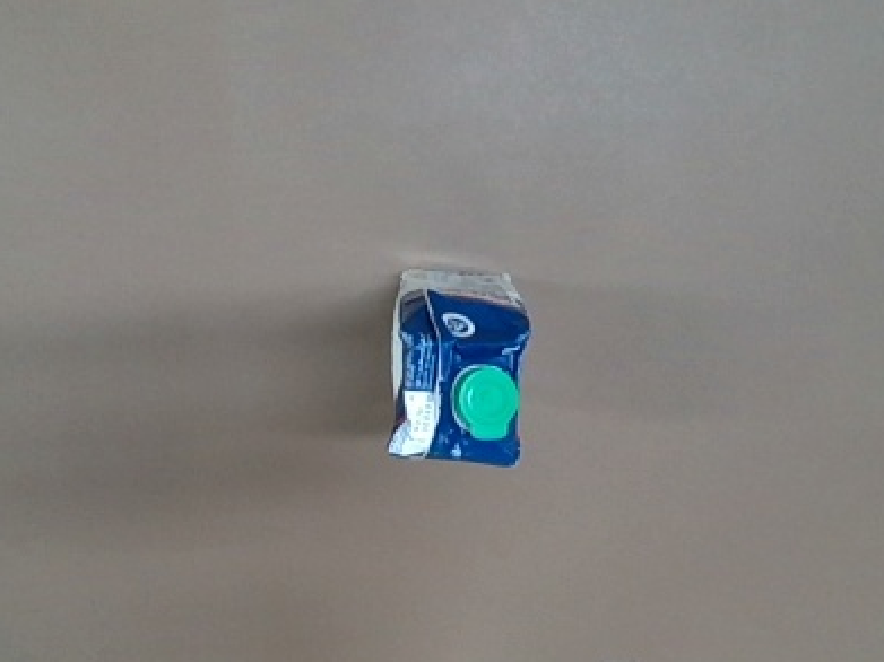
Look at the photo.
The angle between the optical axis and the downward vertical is 10 degrees.
